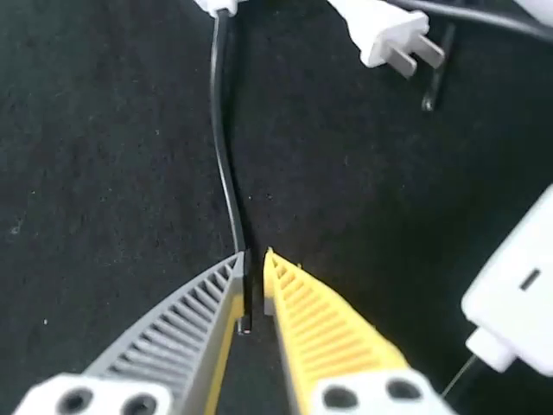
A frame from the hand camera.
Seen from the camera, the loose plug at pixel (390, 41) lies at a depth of 4.2 inches.
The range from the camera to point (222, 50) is 5.4 inches.
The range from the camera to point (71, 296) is 5.7 inches.
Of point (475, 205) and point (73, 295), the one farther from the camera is point (73, 295).
